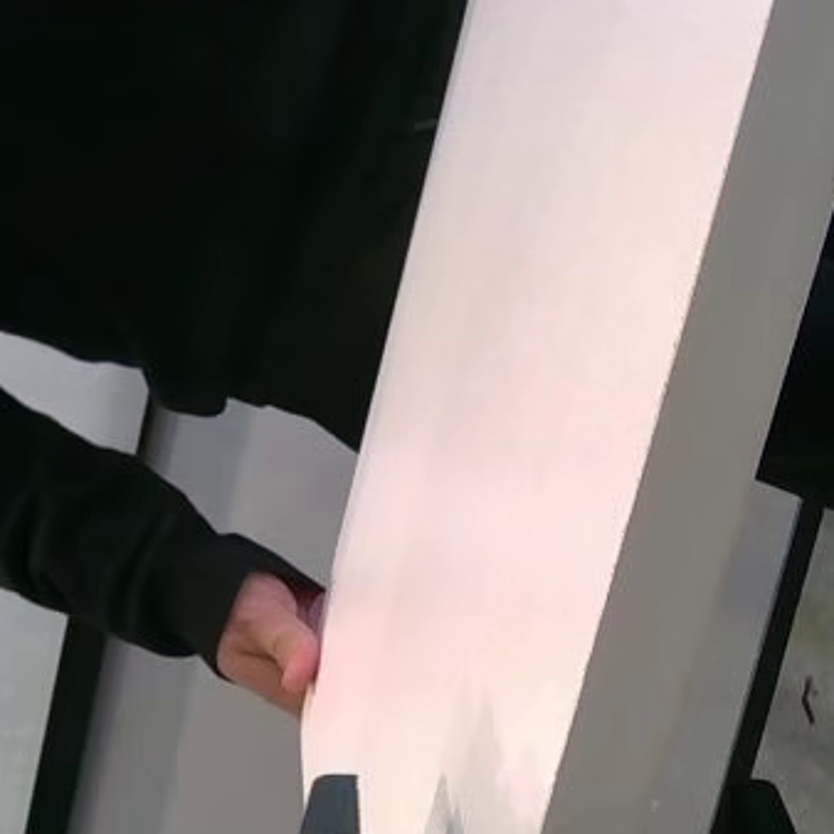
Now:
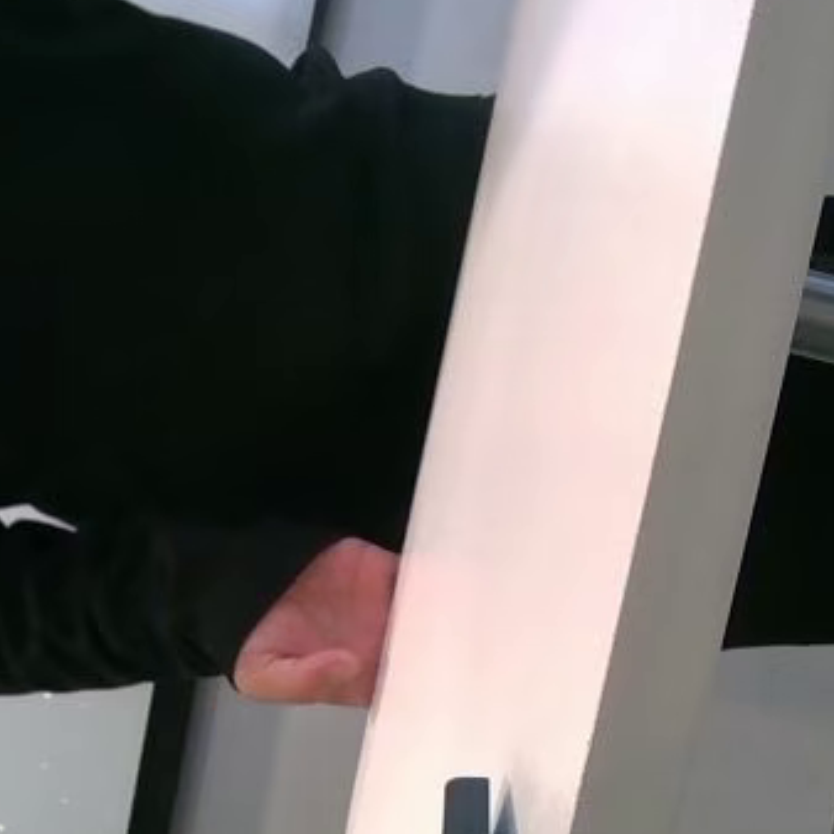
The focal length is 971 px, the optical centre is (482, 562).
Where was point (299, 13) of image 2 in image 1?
out of view
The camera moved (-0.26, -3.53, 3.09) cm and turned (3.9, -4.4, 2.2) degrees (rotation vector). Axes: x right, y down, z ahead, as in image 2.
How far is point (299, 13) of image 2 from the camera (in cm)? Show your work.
Same point in image 1: out of view, so can't triangulate
Estimated depth ≈ 123.8 cm
